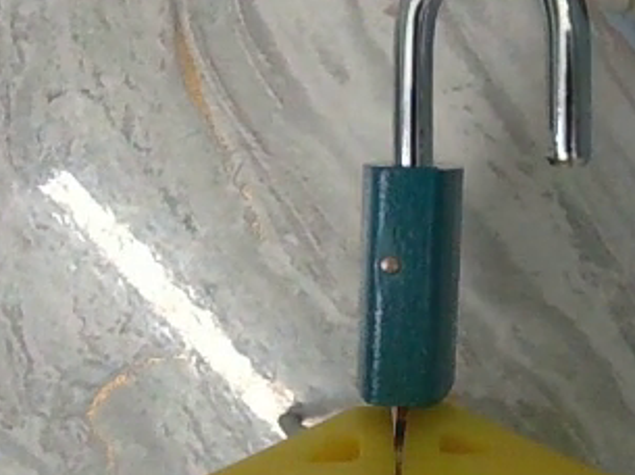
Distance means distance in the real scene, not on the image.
straight-line distance point (107,430) to point (375,63) = 7.4 cm
Euclidean distance point (159,469) to point (454,207) = 7.7 cm
further back: point (248,44) or point (454,207) = point (248,44)
point (467,394) depth (from camera) = 12.2 cm
